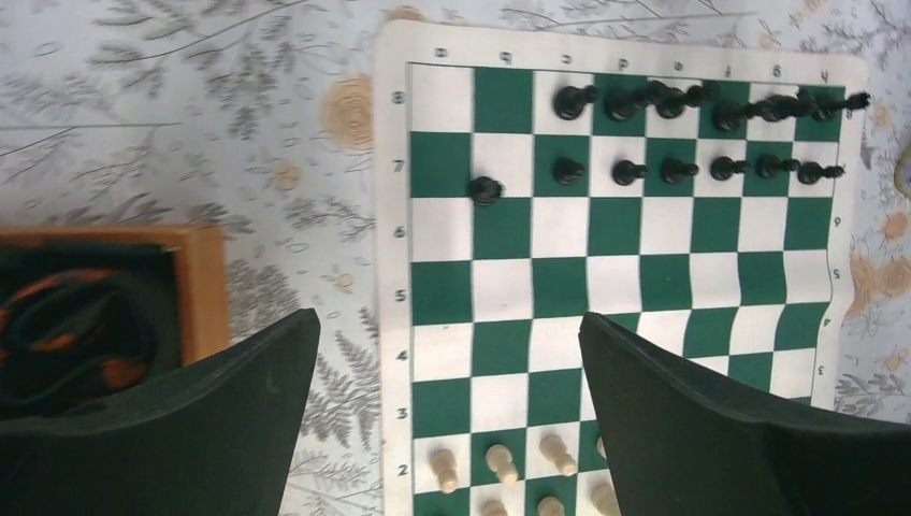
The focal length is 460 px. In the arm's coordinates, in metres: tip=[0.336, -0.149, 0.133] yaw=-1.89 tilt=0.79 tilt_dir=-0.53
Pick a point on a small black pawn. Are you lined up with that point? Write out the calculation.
Small black pawn: at (725, 167)
Where the gripper would land, going straight down: (409, 273)
Offset right in the image ≈ 0.200 m
Offset up in the image ≈ 0.065 m
Image right, in the arm's axes = (cos(yaw), sin(yaw)) = (cos(-1.89), sin(-1.89)) = (-0.314, -0.949)
Image up, in the arm's axes = (-sin(yaw), cos(yaw)) = (0.949, -0.314)
Move = offset right × image right + offset up × image up = 0.200 × (-0.314, -0.949) + 0.065 × (0.949, -0.314) = (-0.001, -0.210) m
Target = tip + move = (0.336, -0.149) + (-0.001, -0.210) = (0.335, -0.359) m
Length of the move = √((-0.001)² + (-0.210)²) = 0.210 m
Lined up (within 0.02 m)? 0.210 ≥ 0.02, so no
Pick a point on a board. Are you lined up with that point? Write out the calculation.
Board: at (707, 258)
Where the gripper would land, going straight down: (409, 273)
Offset right in the image ≈ 0.198 m
Offset up in the image ≈ 0.006 m
Image right, in the arm's axes = (cos(yaw), sin(yaw)) = (cos(-1.89), sin(-1.89)) = (-0.314, -0.949)
Image up, in the arm's axes = (-sin(yaw), cos(yaw)) = (0.949, -0.314)
Move = offset right × image right + offset up × image up = 0.198 × (-0.314, -0.949) + 0.006 × (0.949, -0.314) = (-0.056, -0.190) m
Target = tip + move = (0.336, -0.149) + (-0.056, -0.190) = (0.280, -0.339) m
Length of the move = √((-0.056)² + (-0.190)²) = 0.198 m
Lined up (within 0.02 m)? 0.198 ≥ 0.02, so no
